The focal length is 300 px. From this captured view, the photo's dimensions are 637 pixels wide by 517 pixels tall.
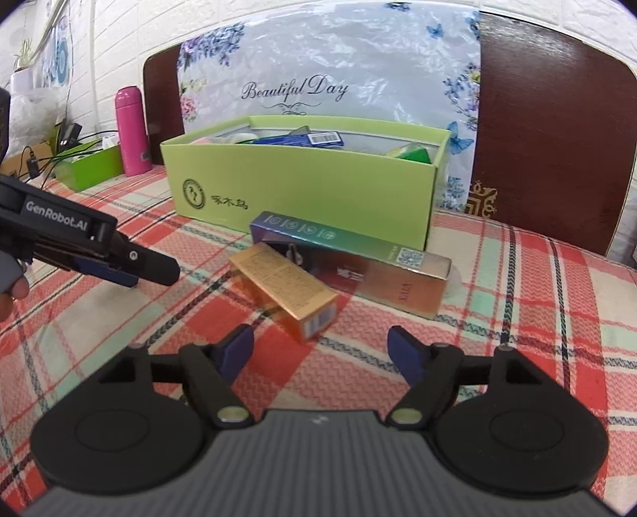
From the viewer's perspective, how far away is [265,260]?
20.1 centimetres

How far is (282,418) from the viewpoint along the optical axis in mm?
56

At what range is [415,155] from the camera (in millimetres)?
199

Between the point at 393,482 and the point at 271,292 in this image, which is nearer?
the point at 393,482

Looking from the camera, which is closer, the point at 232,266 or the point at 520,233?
the point at 232,266

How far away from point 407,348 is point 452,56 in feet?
0.995

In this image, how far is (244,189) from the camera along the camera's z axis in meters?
0.248

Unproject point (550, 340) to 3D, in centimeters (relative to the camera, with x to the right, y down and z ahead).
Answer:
(16.1, 5.7, 15.4)

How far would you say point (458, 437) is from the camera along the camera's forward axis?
4.6 cm

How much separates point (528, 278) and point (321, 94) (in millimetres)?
311

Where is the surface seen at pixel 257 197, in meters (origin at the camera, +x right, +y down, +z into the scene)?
(-0.053, -0.052, 0.245)

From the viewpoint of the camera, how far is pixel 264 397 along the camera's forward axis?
141 mm

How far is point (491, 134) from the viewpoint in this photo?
0.263 m

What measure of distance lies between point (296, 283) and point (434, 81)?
264mm

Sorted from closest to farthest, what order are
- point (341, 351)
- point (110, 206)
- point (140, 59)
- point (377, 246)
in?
point (341, 351) → point (377, 246) → point (110, 206) → point (140, 59)

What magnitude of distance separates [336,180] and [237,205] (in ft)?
0.354

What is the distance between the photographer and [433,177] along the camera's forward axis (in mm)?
169

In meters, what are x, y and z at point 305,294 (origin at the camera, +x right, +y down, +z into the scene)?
(-0.009, 0.021, 0.174)

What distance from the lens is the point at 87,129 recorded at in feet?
2.424

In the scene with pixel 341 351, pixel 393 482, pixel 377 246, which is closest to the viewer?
pixel 393 482

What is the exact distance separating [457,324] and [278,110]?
352 millimetres

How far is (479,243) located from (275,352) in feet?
0.683

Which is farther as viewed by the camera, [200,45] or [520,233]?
[200,45]
